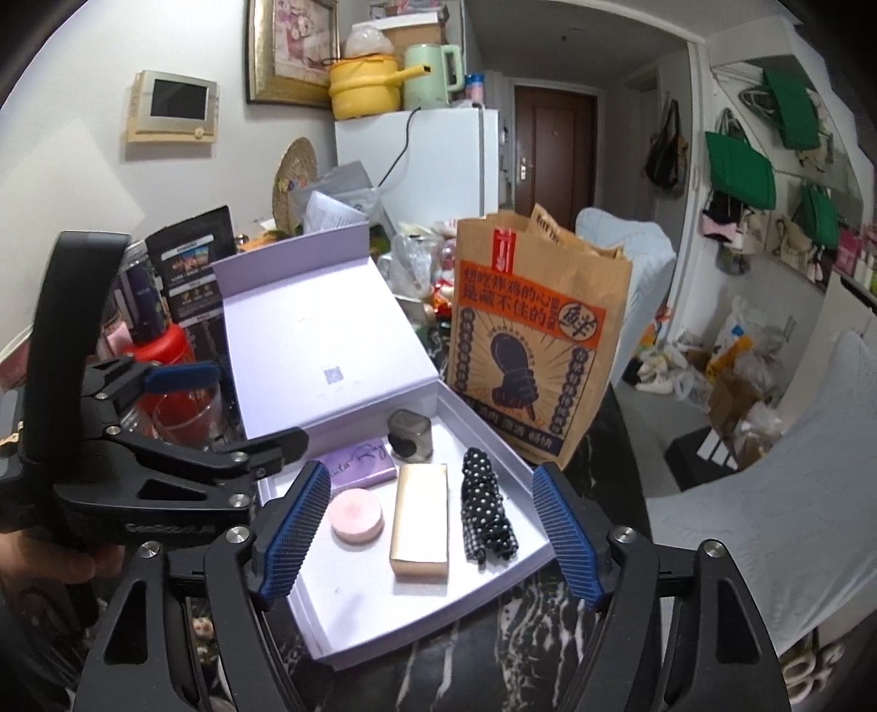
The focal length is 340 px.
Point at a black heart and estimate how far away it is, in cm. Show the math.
Location: (410, 433)
Opposite edges: (388, 437), (431, 434)
Apparent size = √((431 - 388)² + (437 - 434)²) = 43 px
Physical size ≈ 4.6 cm
Depth = focal length · physical size / apparent size = 340 · 4.6 / 43 = 36.4 cm
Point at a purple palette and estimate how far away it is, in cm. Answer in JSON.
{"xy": [359, 466], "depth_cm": 33.4}
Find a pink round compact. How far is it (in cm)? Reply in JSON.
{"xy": [358, 515], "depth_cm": 28.0}
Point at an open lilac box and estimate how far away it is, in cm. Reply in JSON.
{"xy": [384, 619], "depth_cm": 21.8}
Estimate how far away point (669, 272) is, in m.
0.427
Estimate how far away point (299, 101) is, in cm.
68.1
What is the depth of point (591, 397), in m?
0.273
